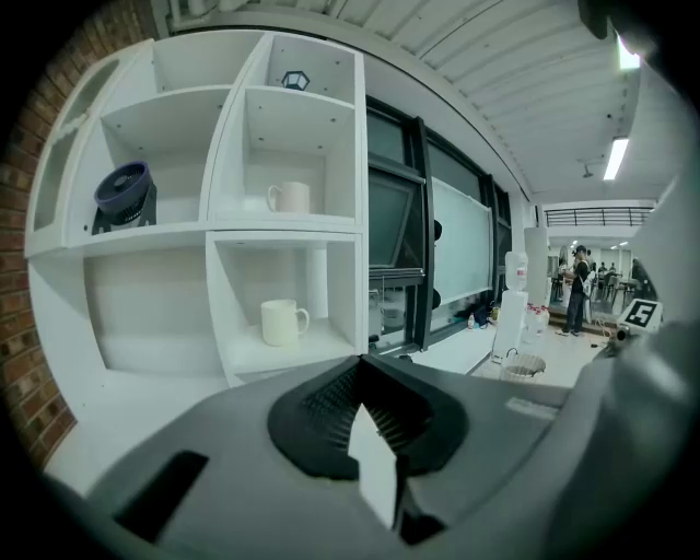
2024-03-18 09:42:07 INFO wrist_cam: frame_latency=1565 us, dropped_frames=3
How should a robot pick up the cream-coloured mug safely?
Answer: Grip it gently by its handle or sides and keep it upright while lifting it clear of the shelf.
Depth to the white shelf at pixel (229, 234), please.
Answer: 0.230 m
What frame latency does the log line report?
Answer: The log line reports a frame latency of 1565 us.
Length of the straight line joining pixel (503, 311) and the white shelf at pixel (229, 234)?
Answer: 2.482 m
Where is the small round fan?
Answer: The fan is on a shelf of the white unit, at the left side next to the brick wall.
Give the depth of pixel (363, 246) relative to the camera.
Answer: 0.338 m
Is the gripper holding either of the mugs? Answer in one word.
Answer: No
